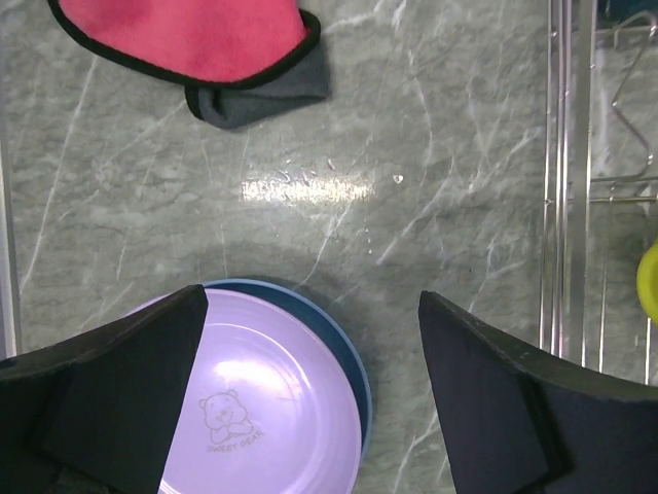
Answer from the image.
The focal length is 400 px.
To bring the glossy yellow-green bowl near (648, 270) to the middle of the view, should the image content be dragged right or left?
Left

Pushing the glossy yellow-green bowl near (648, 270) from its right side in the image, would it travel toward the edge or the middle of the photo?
The middle

